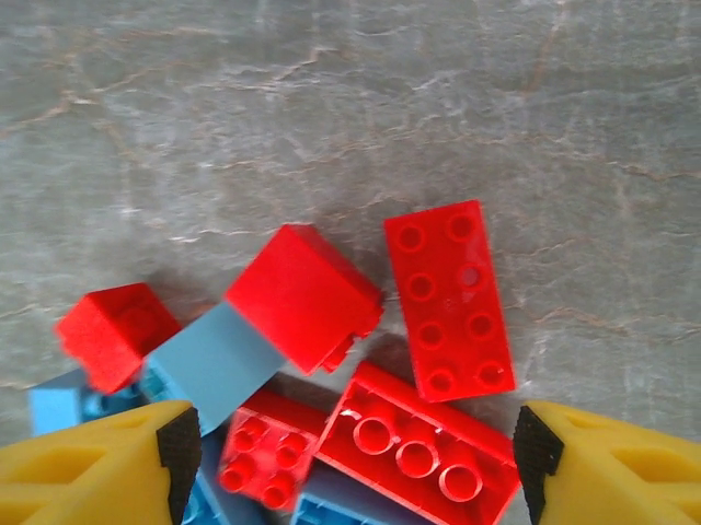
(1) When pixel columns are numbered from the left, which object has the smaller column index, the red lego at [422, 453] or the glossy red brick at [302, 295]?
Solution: The glossy red brick
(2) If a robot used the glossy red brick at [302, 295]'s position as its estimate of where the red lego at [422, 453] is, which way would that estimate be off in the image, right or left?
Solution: Left
